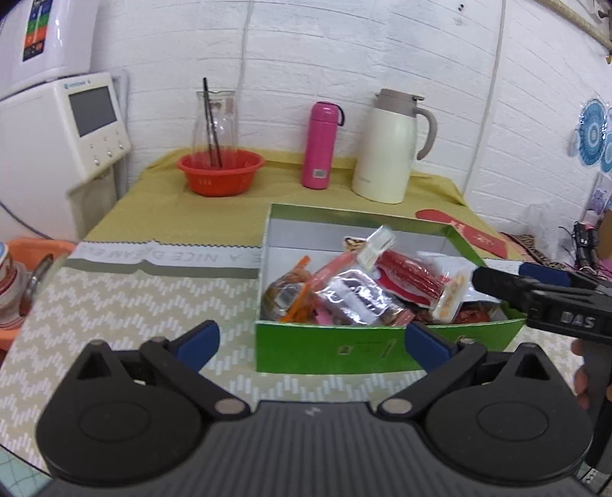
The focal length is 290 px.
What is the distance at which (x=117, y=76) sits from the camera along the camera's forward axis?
0.460 m

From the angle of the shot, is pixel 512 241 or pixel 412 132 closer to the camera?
pixel 412 132

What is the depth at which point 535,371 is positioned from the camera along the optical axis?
0.222 ft

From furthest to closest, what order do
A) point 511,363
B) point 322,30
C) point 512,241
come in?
point 512,241
point 322,30
point 511,363

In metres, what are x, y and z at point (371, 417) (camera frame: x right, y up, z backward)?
(0.013, -0.037, -0.056)

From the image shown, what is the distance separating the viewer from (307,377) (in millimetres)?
241

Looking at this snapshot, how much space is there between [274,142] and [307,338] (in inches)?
21.98

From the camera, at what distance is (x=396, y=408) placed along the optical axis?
0.192ft

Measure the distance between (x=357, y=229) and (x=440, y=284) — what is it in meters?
0.155

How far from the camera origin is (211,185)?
509 mm

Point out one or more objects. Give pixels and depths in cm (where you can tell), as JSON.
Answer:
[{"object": "red bowl", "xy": [220, 172], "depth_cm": 48.3}, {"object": "silver packet", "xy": [356, 294], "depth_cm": 25.7}, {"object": "pink flask", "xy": [319, 145], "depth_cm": 59.6}, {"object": "glass jar", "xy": [216, 119]}, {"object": "white appliance", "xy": [57, 142]}, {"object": "green box", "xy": [325, 346], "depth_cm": 22.0}]

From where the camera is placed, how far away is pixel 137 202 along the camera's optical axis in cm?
47.5

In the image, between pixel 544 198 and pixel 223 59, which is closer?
pixel 223 59

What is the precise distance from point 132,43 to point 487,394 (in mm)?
817

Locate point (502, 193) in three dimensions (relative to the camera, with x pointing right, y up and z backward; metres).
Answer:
(0.636, 0.207, -0.805)

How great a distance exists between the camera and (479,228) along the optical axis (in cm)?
61.6

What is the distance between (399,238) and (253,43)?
1.750 ft

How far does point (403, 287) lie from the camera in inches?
11.22
